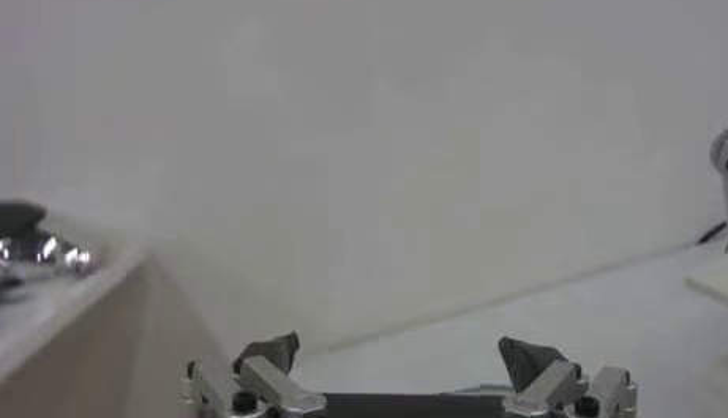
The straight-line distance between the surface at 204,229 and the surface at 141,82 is 178 mm.
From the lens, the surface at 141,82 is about 580 mm away.
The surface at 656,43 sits 564 mm from the camera.
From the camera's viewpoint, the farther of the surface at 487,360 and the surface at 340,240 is the surface at 340,240.
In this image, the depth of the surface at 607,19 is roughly 558 mm.
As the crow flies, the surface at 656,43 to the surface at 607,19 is 63 mm.
